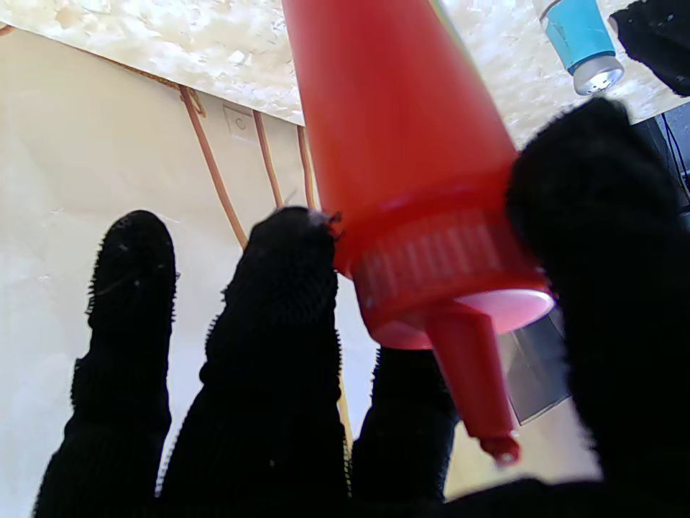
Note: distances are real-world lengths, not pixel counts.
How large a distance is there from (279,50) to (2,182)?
0.828ft

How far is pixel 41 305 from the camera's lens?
0.682 ft

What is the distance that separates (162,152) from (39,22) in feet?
0.405

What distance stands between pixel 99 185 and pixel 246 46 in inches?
7.14

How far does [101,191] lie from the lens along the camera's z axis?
0.267 meters

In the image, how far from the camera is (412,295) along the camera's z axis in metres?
0.081

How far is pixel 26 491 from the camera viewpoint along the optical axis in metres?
0.174

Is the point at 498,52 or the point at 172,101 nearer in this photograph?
the point at 172,101

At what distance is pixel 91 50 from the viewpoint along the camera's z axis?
0.299 meters

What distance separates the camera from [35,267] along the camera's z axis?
8.38 inches

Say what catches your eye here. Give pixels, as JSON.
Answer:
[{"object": "ketchup bottle", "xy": [405, 165]}]

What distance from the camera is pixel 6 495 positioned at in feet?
0.555

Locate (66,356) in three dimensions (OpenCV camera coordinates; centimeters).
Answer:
(-15.9, 5.6, 20.8)

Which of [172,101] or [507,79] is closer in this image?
[172,101]

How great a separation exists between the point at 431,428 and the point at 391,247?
0.065 metres

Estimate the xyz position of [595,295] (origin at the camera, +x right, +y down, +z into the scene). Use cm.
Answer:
(3.3, 0.5, 5.7)

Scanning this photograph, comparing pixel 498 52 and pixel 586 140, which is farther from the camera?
pixel 498 52

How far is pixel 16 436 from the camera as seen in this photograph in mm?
179
